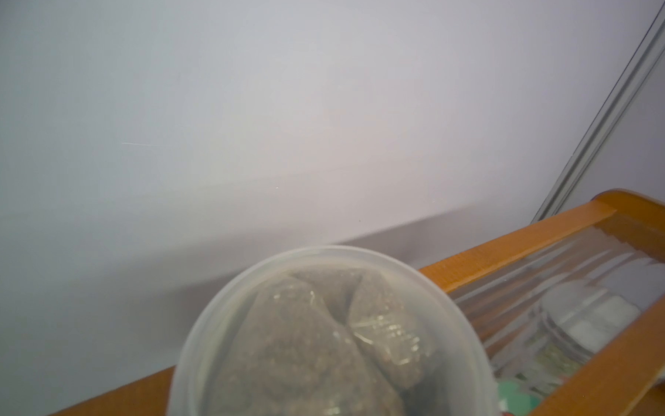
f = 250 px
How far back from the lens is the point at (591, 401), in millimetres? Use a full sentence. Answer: Relative to the camera, the point at (591, 401) sits at a depth of 107mm.
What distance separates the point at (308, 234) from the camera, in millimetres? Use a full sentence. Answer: Looking through the camera, the point at (308, 234) is about 352mm away.
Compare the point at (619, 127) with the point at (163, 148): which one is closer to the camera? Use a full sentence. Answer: In the comparison between the point at (619, 127) and the point at (163, 148), the closer to the camera is the point at (163, 148).
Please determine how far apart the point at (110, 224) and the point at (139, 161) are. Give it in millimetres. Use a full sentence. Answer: The point at (139, 161) lies at a distance from the point at (110, 224) of about 69mm.
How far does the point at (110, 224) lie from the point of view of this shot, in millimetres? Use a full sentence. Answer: From where the picture was taken, the point at (110, 224) is about 238mm away.
